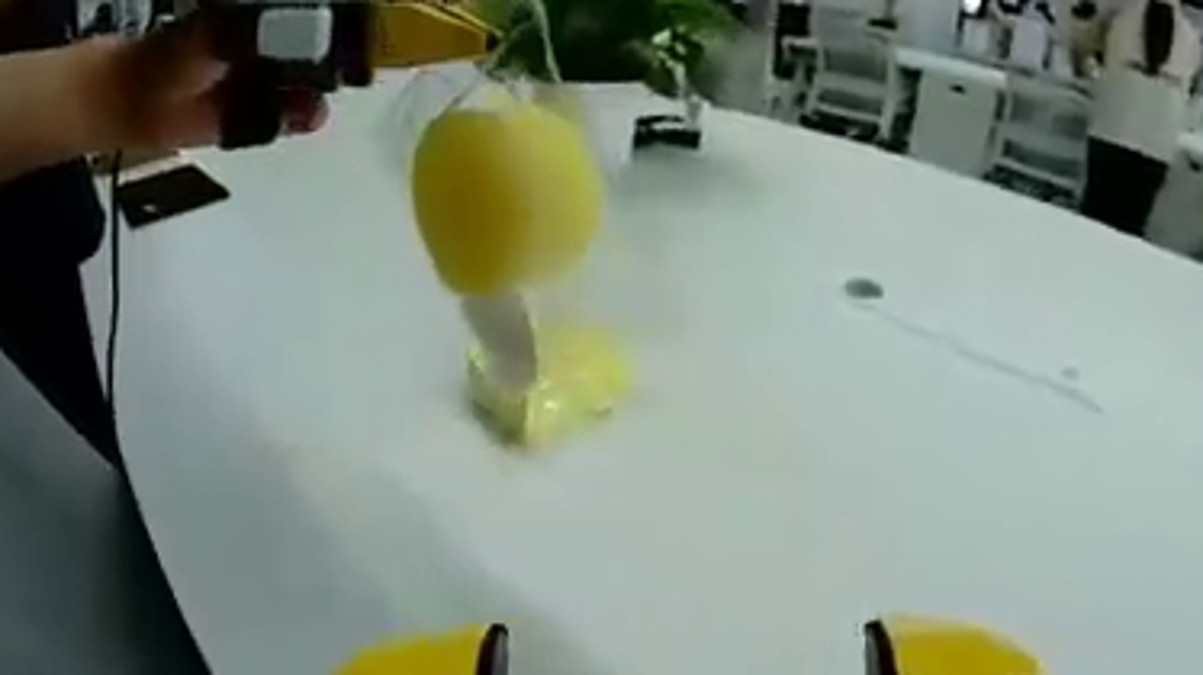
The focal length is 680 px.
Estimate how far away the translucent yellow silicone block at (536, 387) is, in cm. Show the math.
True size ≈ 10.2 cm
Edges: (478, 407), (627, 357)
Size in the image = √((627 - 478)² + (407 - 357)²) = 157 px
Distance = focal length · true size / size in the image = 680 · 10.2 / 157 = 44.2 cm
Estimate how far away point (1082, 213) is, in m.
2.456
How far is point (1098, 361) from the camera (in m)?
0.548
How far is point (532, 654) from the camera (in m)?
0.275
